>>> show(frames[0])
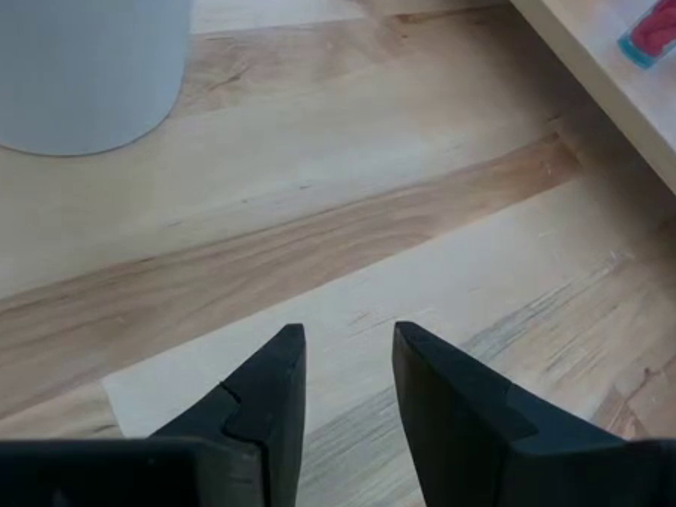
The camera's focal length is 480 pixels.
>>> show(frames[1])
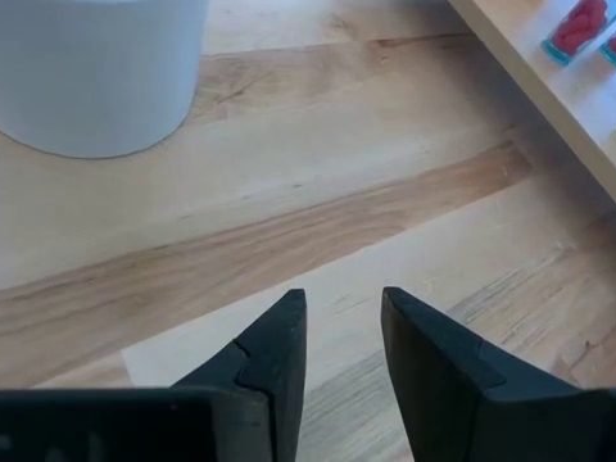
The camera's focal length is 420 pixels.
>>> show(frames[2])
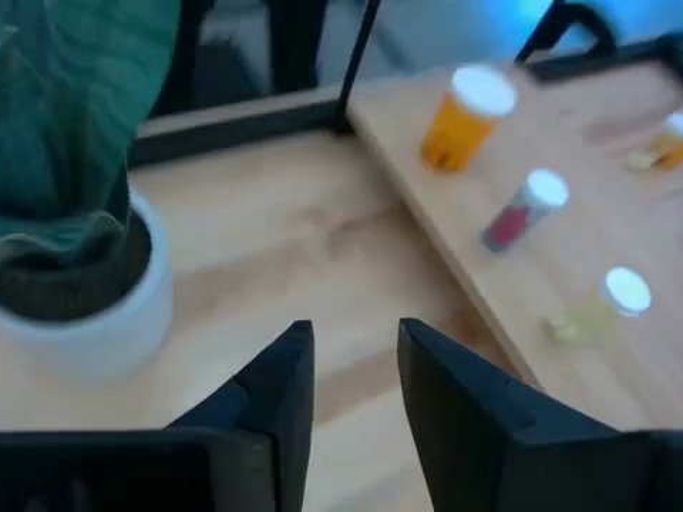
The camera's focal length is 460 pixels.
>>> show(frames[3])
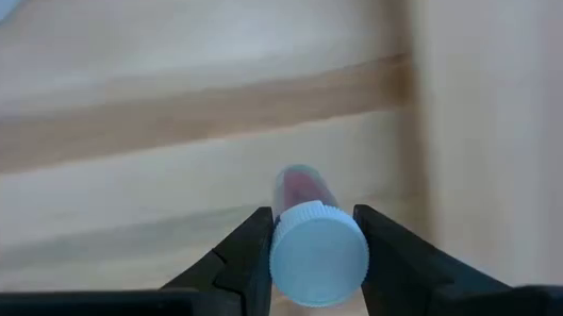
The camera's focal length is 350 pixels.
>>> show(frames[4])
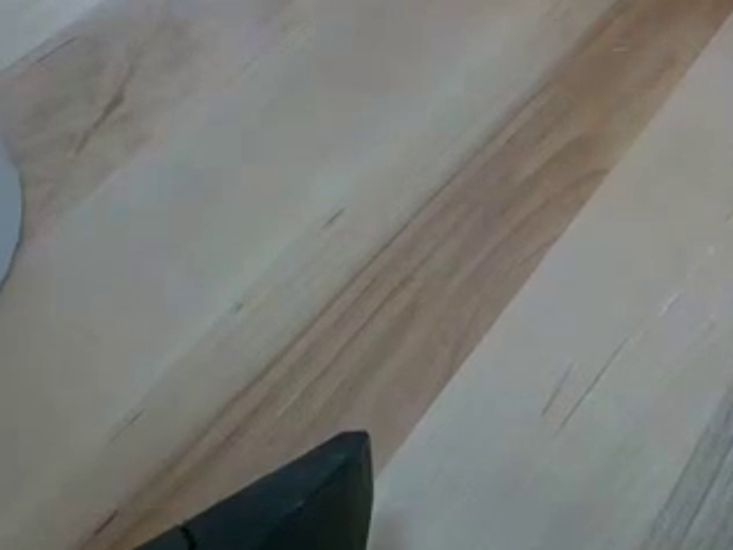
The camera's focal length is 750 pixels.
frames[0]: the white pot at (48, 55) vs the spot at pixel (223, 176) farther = spot at pixel (223, 176)
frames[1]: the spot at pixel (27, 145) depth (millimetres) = 162
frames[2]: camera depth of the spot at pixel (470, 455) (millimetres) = 69
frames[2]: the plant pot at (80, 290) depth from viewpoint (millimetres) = 217
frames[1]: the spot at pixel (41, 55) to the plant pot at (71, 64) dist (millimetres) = 8
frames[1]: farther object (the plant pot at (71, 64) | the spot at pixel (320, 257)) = spot at pixel (320, 257)
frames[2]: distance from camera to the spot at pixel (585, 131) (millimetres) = 494
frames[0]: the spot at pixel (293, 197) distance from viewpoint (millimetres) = 189
